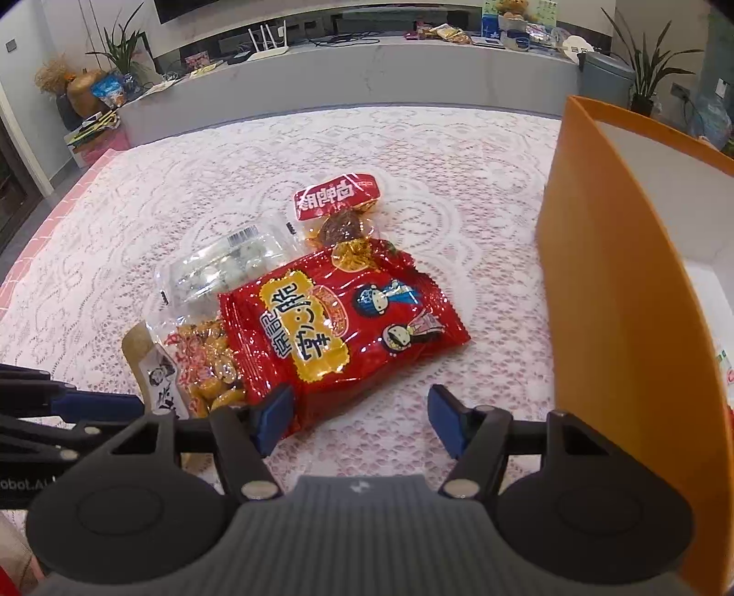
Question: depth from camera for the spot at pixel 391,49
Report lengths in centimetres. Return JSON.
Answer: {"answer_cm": 116}

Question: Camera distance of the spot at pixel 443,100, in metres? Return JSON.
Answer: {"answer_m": 1.33}

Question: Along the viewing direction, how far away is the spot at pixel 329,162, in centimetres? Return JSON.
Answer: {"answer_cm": 33}

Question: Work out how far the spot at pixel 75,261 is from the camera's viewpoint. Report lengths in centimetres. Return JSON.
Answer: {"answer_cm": 30}

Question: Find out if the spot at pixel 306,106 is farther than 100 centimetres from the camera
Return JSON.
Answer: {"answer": true}

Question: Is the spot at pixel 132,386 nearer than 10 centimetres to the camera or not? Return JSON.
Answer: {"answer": false}

